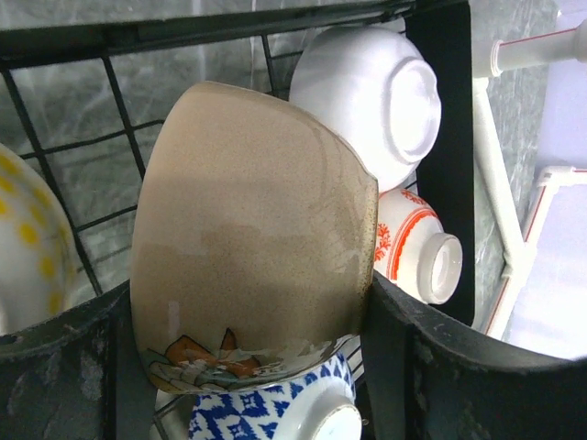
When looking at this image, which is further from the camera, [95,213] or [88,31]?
[95,213]

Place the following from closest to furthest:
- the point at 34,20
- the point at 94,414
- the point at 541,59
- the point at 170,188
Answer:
the point at 94,414
the point at 170,188
the point at 34,20
the point at 541,59

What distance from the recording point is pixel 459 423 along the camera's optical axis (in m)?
0.061

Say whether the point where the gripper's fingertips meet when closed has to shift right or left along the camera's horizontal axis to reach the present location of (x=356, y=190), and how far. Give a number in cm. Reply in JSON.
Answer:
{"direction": "right", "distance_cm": 2.9}

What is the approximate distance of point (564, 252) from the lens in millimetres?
686

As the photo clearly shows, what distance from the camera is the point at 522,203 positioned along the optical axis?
64.7 centimetres

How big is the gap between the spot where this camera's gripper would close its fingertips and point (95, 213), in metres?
0.099

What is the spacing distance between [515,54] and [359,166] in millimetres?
324

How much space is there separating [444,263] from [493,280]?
39.0cm

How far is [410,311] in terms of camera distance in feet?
0.313

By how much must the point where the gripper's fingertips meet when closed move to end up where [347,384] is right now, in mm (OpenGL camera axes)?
(42, -79, -86)

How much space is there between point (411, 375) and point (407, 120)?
0.181 m

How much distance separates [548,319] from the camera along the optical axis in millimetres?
707

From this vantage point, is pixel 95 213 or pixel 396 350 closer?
pixel 396 350

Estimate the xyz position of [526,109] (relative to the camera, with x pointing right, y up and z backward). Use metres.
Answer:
(0.349, 0.165, -0.599)

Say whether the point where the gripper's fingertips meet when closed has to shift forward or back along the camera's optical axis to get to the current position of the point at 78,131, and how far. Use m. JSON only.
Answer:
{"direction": "forward", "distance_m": 0.032}

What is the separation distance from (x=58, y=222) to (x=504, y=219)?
21.75 inches

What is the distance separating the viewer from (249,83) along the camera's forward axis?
240 millimetres

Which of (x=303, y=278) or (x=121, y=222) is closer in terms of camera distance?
(x=303, y=278)

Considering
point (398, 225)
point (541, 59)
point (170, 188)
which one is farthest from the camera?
point (541, 59)

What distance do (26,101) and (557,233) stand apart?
0.780 metres

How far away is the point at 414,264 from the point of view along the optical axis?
0.267 meters

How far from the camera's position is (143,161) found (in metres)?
0.204

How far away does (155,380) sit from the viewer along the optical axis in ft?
0.357

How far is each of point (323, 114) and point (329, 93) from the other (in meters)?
0.012

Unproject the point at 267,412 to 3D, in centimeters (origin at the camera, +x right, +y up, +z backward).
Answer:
(-1.4, -9.9, -20.2)

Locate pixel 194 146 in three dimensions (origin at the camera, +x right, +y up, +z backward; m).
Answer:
(-0.026, 0.019, -0.104)
